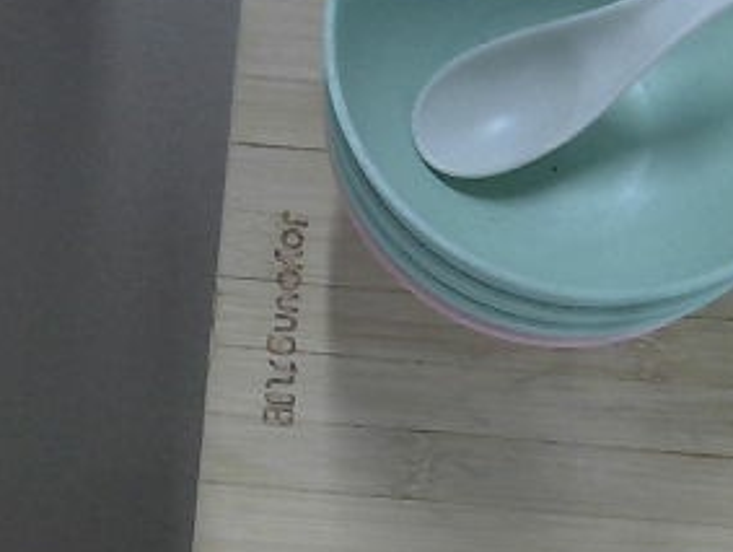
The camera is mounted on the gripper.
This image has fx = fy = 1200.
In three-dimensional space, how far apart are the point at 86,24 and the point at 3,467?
6.2 inches
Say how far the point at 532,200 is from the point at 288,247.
3.6 inches
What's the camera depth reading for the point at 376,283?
15.6 inches
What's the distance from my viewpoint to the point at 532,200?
13.6 inches
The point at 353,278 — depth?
15.6 inches
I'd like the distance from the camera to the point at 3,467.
15.8 inches
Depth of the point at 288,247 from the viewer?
15.7 inches
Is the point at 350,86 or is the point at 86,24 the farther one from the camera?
The point at 86,24
